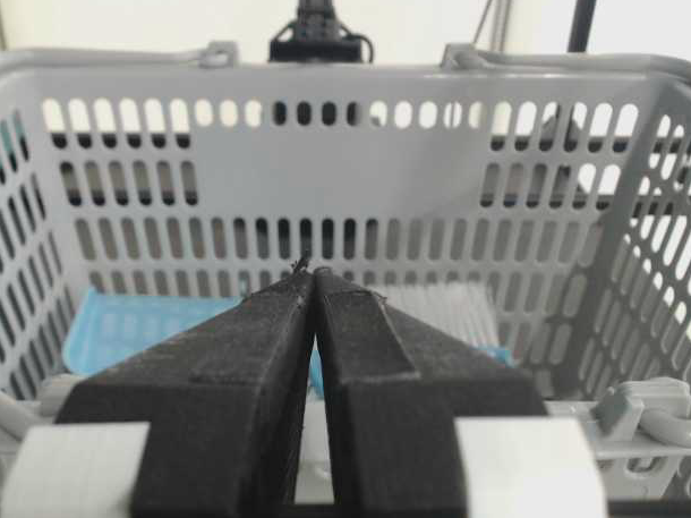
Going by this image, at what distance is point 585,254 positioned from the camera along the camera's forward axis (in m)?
0.551

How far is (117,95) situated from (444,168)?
227 millimetres

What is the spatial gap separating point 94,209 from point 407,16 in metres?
0.688

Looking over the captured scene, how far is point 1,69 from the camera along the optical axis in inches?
16.94

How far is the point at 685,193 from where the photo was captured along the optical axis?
44.3 centimetres

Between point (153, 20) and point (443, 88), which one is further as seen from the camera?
point (153, 20)

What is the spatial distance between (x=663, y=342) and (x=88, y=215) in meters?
0.395

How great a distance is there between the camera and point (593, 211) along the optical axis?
0.533 meters

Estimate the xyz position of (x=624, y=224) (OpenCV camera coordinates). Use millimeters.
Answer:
(197, -24, 513)

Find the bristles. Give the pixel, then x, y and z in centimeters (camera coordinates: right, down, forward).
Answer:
[455,312], at (7.8, 3.8, 51.1)

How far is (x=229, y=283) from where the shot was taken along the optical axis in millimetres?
549

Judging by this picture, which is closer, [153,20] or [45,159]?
[45,159]

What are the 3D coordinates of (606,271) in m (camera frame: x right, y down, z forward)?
(0.191, 0.009, 0.532)

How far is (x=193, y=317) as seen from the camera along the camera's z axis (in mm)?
501

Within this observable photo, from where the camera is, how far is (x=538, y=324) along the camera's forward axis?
1.890ft

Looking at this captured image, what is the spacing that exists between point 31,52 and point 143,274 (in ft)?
0.589

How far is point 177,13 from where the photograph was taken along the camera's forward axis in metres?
1.011
